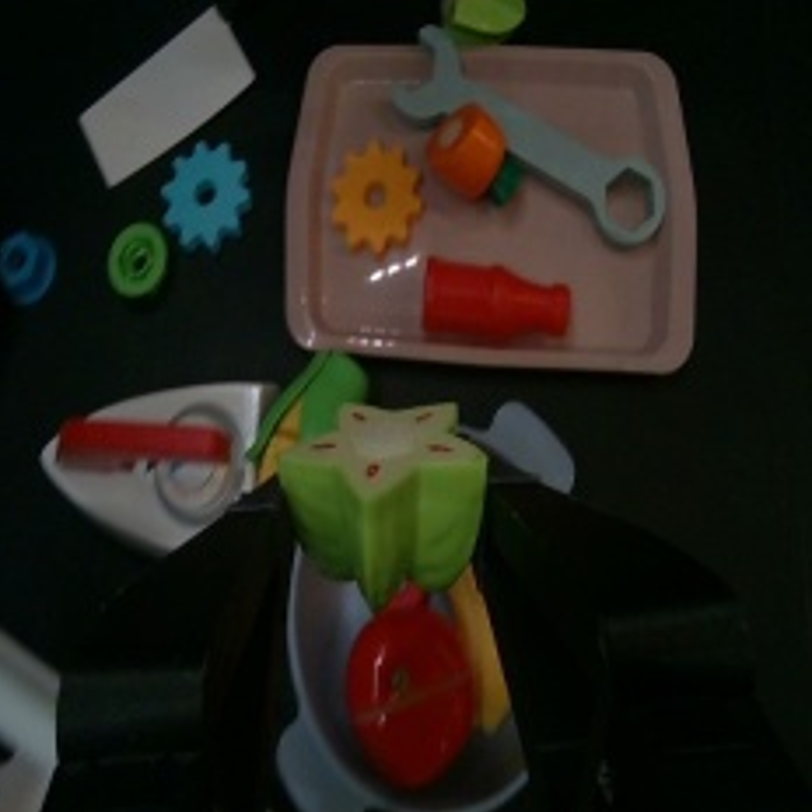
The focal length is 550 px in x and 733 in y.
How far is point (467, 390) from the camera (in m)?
0.294
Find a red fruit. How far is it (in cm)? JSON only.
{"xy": [407, 694], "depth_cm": 21.1}
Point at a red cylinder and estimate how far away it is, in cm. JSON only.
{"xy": [498, 299], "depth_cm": 27.5}
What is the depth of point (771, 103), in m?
0.314
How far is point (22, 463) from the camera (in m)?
0.309
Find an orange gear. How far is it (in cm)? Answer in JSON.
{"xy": [376, 194], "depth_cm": 31.5}
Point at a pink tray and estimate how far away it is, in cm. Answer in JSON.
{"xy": [635, 309], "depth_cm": 29.5}
